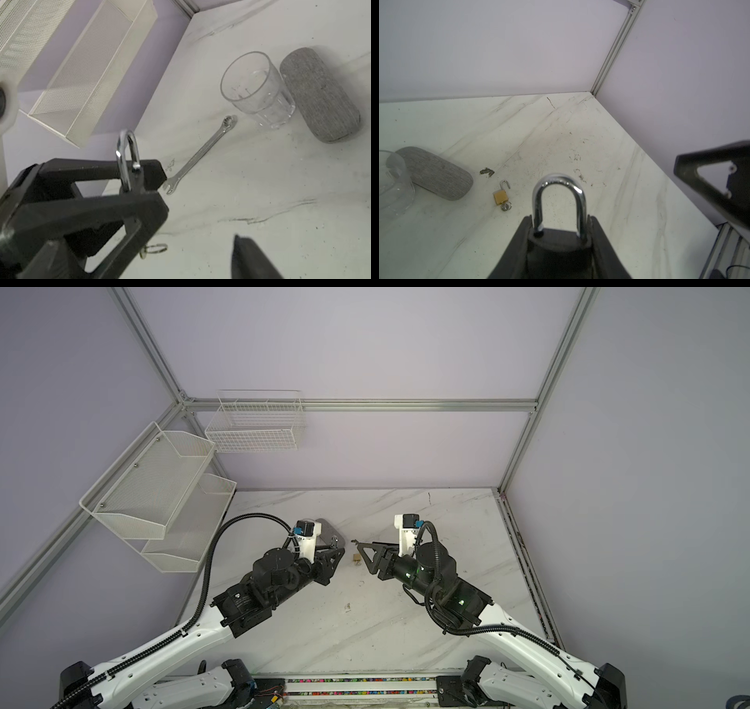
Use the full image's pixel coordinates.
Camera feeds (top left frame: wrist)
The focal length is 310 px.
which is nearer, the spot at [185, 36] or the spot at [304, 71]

spot at [304, 71]

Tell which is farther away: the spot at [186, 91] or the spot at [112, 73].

spot at [186, 91]

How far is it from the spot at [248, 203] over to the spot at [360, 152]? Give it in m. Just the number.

0.155

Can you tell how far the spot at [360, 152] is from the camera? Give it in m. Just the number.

0.414

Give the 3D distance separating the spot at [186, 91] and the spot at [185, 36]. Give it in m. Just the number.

0.200

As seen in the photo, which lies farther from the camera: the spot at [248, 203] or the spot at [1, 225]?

spot at [248, 203]

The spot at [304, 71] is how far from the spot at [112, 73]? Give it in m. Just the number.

0.344

